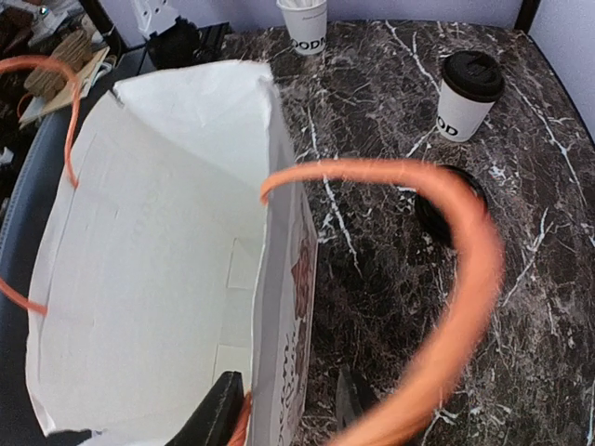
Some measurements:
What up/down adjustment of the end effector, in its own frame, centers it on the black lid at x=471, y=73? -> For the arm to point straight at the black lid at x=471, y=73, its up/down shift in the gripper frame is 11.7 centimeters up.
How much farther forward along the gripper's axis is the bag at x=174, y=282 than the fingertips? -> About 14.5 centimeters.
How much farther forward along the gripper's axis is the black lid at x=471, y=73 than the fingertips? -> About 30.7 centimeters.
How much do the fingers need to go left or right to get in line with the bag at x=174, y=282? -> 9.8 centimeters left to line up with the bag at x=174, y=282.
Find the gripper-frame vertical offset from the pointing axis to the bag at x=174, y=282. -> For the arm to point straight at the bag at x=174, y=282, its up/down shift in the gripper's frame is 6.7 centimeters down.
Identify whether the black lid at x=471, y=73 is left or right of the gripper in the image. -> Right, that's it.
